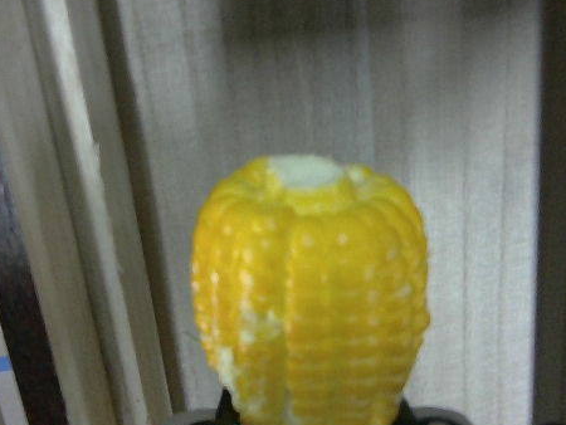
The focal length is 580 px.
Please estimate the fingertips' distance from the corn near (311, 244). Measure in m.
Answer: My estimate: 0.07 meters.
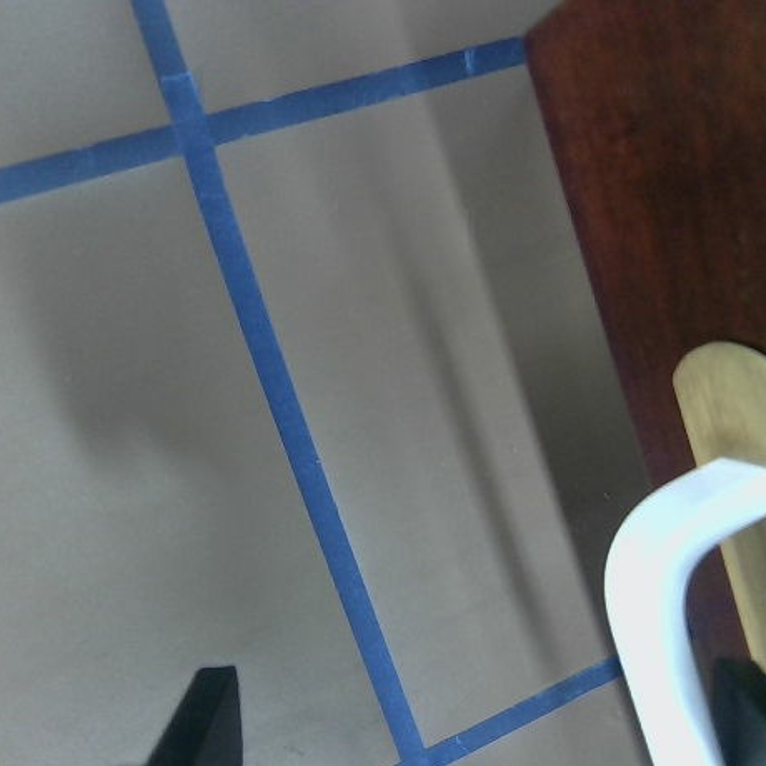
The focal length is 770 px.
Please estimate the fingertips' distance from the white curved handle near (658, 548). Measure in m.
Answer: My estimate: 0.05 meters.
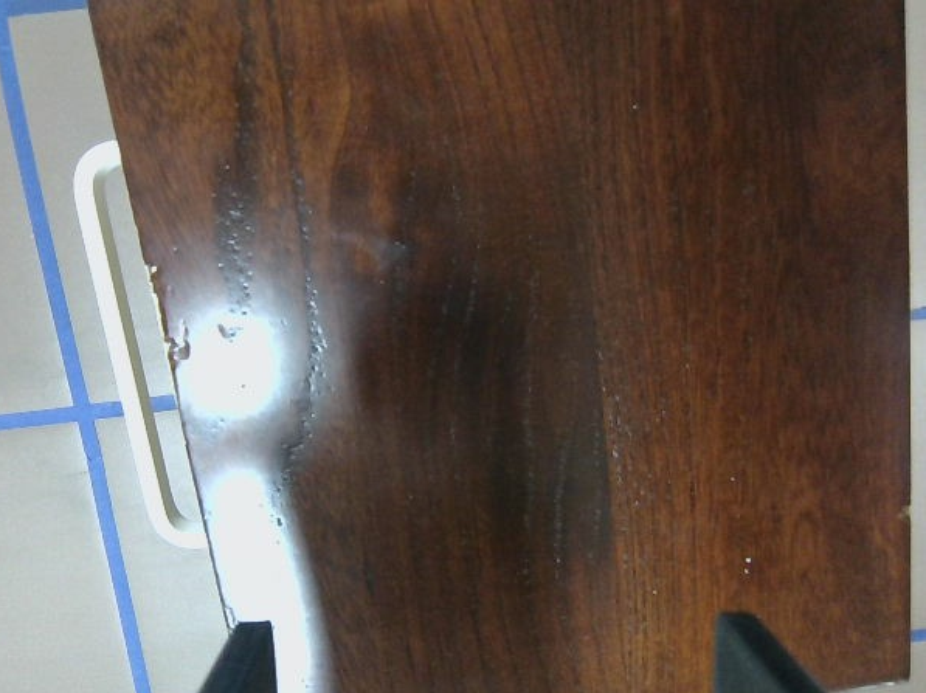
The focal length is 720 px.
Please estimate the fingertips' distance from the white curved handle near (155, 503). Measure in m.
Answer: My estimate: 0.20 meters.
